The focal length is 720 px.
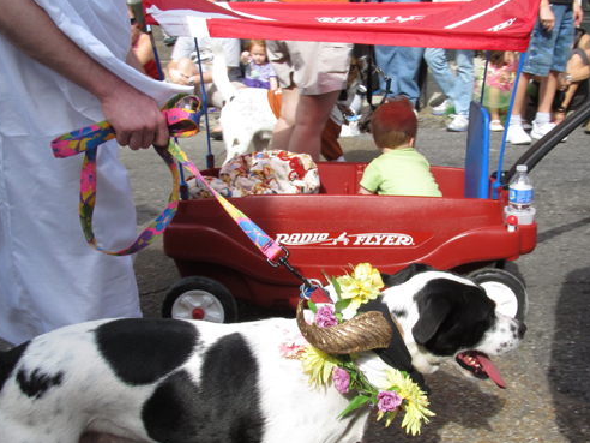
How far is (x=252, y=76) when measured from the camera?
25.7ft

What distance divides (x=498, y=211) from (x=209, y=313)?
141cm

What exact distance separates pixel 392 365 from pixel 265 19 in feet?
6.25

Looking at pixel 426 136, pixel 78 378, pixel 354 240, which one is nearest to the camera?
pixel 78 378

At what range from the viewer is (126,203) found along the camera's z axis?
2328mm

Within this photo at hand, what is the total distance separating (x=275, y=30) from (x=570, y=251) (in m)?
2.33

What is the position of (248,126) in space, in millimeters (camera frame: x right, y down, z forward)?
(-329, -689, 5296)

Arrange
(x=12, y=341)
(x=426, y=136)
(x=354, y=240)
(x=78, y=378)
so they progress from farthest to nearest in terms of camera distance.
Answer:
(x=426, y=136) > (x=354, y=240) > (x=12, y=341) > (x=78, y=378)

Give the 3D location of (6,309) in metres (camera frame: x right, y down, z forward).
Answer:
(-0.89, 0.27, 2.33)

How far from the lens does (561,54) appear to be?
681 cm

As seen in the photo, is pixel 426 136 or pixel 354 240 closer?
pixel 354 240

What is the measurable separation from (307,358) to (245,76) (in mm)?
7095

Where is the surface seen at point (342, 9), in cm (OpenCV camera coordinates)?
(26, -116, 394)

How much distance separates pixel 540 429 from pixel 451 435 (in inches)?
13.1

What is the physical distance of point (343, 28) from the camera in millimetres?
2947

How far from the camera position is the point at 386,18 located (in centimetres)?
369

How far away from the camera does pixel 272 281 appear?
336 cm

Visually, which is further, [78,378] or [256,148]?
[256,148]

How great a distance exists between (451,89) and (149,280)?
429cm

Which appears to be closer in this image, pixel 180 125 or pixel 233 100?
pixel 180 125

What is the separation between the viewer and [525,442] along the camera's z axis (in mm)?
2518

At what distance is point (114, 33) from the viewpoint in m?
2.18

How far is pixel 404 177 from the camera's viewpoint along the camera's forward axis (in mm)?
3570
